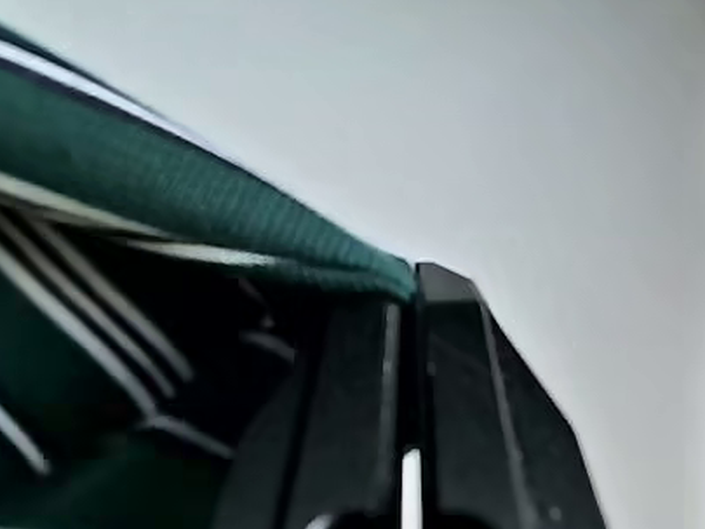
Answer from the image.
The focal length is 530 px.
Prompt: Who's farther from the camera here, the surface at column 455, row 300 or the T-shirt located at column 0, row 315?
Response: Probably the T-shirt located at column 0, row 315.

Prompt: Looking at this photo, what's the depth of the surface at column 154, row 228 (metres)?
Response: About 0.077 metres.

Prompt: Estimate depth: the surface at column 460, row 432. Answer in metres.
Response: Around 0.061 metres.

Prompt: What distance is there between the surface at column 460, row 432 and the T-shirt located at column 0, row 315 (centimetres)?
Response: I get 8.9 centimetres.

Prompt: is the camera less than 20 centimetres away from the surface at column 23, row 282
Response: Yes.

